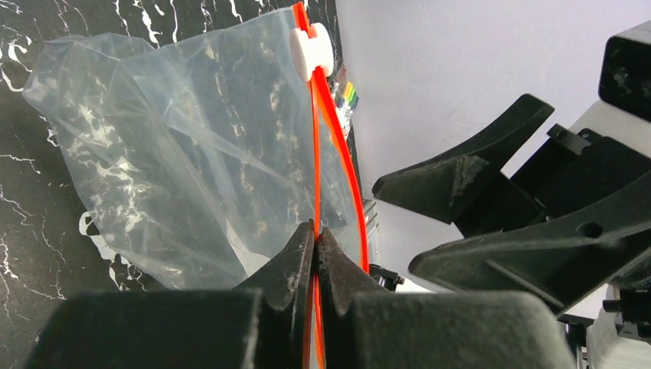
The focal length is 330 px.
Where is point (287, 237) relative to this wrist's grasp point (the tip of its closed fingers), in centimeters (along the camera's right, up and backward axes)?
(-4.8, -5.9, -37.2)

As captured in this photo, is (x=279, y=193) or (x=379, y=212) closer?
(x=279, y=193)

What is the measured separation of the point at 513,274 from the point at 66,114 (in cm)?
33.1

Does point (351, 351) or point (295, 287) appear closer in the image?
point (351, 351)

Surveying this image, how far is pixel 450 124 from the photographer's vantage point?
2.122 feet

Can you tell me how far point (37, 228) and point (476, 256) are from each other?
30.3 centimetres

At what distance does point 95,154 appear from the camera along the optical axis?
0.281 metres

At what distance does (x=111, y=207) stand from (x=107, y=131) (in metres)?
0.067

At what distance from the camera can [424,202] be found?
0.226m

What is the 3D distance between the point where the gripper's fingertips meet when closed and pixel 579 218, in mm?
122

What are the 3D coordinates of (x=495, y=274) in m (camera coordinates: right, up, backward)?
(0.088, -0.043, -0.164)

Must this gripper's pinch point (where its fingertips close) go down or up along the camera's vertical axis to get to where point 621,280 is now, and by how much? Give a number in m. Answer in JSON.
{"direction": "down", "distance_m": 0.041}

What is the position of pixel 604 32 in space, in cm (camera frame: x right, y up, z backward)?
(42.7, 23.2, -49.1)

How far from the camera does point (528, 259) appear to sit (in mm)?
161

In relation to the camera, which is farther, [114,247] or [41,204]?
[114,247]

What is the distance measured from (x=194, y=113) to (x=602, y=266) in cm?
36.6

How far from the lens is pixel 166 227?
1.121ft

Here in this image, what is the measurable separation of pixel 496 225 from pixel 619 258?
7.1cm

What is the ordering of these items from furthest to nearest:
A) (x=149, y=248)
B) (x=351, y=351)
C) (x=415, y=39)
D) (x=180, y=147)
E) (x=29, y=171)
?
(x=415, y=39) > (x=180, y=147) > (x=149, y=248) > (x=29, y=171) > (x=351, y=351)

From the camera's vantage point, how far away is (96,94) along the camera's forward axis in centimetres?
28.1

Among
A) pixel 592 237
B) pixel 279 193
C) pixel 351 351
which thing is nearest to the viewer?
pixel 351 351

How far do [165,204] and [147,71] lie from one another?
0.132m

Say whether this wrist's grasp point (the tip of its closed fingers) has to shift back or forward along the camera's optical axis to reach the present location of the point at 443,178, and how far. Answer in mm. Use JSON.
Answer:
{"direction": "forward", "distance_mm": 68}

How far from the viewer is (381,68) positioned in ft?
2.201

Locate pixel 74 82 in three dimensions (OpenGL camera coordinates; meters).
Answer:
(-0.200, 0.085, -0.267)

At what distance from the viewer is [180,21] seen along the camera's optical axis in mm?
347

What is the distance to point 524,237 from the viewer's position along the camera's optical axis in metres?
0.153
